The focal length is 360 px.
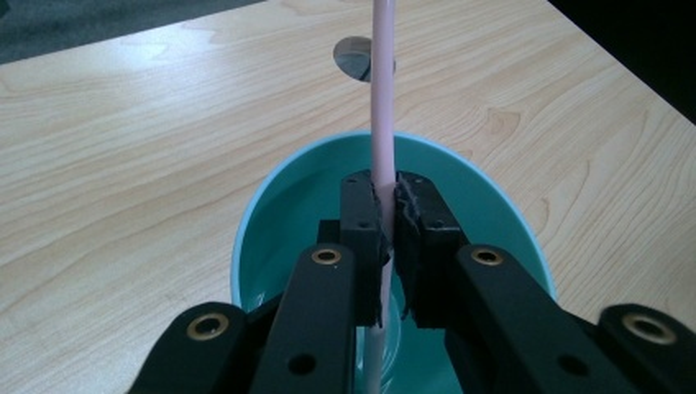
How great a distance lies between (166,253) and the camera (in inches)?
6.99

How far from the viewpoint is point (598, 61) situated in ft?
1.173

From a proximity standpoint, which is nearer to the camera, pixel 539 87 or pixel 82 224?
pixel 82 224

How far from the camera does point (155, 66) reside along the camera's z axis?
0.755ft

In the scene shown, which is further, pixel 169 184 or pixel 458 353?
pixel 169 184

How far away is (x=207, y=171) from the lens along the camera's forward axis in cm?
20.4

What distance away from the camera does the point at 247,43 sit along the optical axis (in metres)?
0.258

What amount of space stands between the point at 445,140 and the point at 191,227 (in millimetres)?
179

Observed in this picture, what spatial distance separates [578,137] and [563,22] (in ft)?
0.552

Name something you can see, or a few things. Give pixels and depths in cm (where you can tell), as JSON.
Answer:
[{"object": "upright pink stick", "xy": [381, 99], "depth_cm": 9.4}, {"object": "teal cup", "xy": [263, 214]}]

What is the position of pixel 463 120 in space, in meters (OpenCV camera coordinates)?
(0.088, -0.059, 0.273)

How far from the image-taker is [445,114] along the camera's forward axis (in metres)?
0.272

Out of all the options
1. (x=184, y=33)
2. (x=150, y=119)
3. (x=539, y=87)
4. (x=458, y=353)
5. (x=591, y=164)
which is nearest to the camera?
(x=458, y=353)

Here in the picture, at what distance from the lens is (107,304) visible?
161mm

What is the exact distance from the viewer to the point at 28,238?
167mm

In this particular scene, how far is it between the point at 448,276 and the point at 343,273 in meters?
0.025

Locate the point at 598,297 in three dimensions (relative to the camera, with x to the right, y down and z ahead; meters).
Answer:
(0.159, 0.064, 0.224)

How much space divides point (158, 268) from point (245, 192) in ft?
0.192
